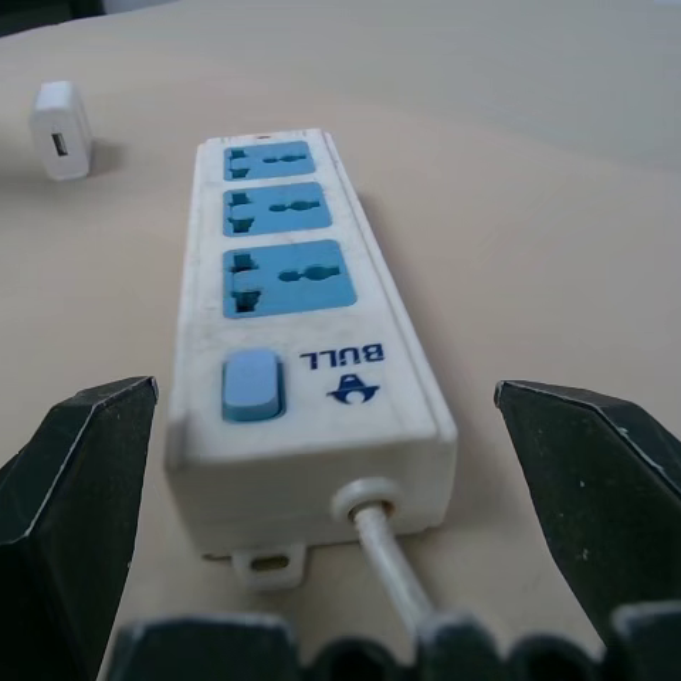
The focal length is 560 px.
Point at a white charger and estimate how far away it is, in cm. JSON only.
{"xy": [61, 128], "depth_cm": 27.9}
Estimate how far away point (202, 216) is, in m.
0.181
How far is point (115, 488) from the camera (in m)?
0.080
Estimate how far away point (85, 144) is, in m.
0.297
